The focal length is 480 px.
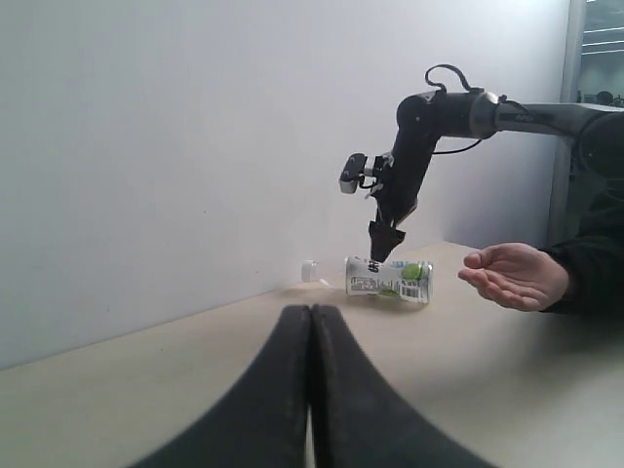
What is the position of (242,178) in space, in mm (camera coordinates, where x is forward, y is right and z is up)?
(771, -110, 54)

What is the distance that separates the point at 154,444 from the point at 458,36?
0.92 meters

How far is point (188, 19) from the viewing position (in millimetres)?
665

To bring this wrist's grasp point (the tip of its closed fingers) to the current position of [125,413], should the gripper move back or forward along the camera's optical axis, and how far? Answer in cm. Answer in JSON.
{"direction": "forward", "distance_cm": 40.8}

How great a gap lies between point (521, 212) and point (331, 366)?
1.39m

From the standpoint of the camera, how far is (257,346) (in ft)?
2.18

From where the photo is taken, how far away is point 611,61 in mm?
1317

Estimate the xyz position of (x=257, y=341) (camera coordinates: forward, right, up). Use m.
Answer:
(0.682, -0.074, -0.184)

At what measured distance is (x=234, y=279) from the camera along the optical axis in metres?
0.81

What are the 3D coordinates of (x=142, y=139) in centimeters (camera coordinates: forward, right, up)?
(66.4, -23.1, 10.0)

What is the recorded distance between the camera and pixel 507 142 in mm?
1214

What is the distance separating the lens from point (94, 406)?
0.54 meters

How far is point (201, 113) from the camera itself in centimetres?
70.6

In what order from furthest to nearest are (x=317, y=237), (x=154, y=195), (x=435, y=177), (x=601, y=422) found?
1. (x=435, y=177)
2. (x=317, y=237)
3. (x=154, y=195)
4. (x=601, y=422)

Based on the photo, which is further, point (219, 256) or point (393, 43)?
point (393, 43)

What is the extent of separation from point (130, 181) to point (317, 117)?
335 mm

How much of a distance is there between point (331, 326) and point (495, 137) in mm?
1183

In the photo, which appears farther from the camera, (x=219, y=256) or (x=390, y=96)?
(x=390, y=96)

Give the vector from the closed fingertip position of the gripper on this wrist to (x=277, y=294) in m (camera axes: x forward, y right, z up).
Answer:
(0.730, -0.060, -0.115)

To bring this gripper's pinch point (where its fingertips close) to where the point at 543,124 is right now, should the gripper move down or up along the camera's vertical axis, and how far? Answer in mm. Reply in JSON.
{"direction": "up", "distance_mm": 126}

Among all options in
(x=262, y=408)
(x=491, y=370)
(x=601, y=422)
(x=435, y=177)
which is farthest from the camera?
(x=435, y=177)

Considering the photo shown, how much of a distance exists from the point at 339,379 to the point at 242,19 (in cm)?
71.2

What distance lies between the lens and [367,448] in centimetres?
6.2

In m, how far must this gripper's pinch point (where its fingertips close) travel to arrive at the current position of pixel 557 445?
0.46

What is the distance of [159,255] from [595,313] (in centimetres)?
62.1

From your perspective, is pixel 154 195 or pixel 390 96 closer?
pixel 154 195

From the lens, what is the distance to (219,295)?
79.6cm
